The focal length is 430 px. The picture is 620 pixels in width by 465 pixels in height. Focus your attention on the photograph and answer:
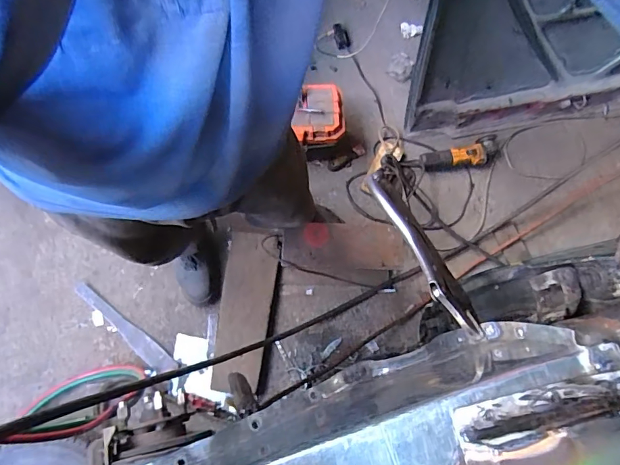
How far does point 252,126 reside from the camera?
39.3 centimetres

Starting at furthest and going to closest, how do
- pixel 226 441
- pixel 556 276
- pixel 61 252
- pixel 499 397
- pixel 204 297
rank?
pixel 61 252
pixel 204 297
pixel 556 276
pixel 226 441
pixel 499 397

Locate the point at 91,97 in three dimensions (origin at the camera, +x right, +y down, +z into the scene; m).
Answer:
(-0.174, -0.108, 0.343)

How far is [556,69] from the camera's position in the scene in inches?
55.56

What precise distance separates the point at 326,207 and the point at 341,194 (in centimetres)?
7.8

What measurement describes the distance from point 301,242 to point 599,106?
1243 mm

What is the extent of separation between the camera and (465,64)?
4.380ft

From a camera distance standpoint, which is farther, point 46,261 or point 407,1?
point 407,1

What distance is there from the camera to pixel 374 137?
1.545 meters

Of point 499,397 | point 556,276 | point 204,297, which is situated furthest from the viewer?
point 204,297

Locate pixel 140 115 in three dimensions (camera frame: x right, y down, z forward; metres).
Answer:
(-0.137, -0.095, 0.348)

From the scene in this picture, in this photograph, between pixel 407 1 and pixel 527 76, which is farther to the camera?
pixel 407 1

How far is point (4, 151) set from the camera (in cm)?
38.0

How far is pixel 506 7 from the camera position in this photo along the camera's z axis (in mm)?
1156

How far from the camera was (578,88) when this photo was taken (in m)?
1.472

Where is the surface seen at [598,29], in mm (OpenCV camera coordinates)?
(894, -629, 1334)

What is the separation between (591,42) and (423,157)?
2.021ft

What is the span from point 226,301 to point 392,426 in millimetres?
1090

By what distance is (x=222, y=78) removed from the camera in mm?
332

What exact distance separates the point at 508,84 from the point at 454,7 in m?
0.387

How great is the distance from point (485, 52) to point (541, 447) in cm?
129.5

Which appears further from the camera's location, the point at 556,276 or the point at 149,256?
the point at 149,256

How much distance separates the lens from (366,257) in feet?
3.751
